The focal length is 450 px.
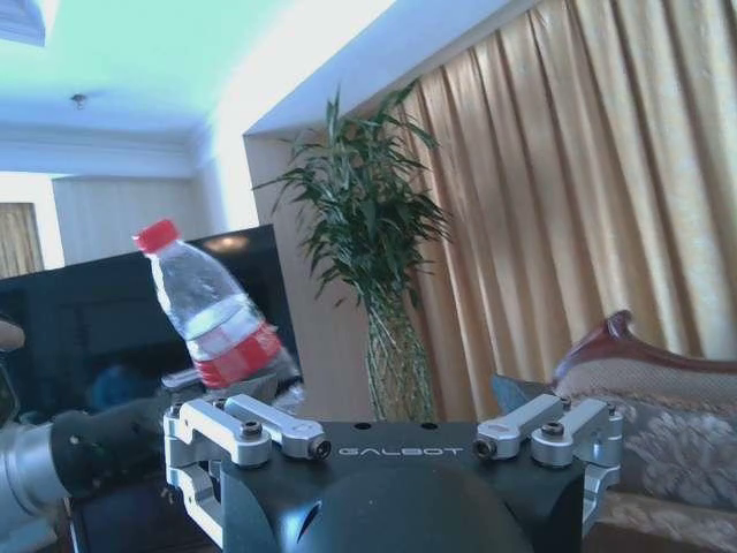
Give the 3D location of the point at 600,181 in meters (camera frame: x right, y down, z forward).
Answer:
(1.094, -0.453, 2.061)

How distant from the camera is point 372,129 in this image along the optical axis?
2.17m

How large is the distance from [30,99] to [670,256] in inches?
125.17

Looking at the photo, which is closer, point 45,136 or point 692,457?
point 692,457

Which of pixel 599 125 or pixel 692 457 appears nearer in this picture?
pixel 692 457

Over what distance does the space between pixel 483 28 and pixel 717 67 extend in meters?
1.05

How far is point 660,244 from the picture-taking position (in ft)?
6.28

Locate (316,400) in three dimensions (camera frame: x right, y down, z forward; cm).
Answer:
(-29.5, 75.9, 283.4)

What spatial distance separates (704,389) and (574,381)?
39.2 centimetres

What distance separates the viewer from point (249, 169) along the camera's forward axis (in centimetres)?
280.2

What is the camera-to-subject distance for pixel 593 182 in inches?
82.14

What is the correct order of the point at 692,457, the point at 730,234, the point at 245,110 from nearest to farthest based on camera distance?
the point at 692,457
the point at 730,234
the point at 245,110

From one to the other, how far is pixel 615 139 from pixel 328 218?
1.37 m

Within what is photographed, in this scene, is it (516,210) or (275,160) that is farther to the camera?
(275,160)

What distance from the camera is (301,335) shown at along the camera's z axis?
285.2cm

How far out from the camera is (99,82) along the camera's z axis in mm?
2311

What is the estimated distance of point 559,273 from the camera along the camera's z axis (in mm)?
2267

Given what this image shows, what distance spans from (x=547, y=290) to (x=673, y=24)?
1.24 m

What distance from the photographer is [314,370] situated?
2.88 m

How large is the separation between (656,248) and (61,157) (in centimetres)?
334.1

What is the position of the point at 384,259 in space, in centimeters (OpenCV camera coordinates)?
(9.9, -9.4, 213.2)

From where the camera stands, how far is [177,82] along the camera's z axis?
248.8cm

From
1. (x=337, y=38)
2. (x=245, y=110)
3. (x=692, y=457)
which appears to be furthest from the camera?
(x=245, y=110)
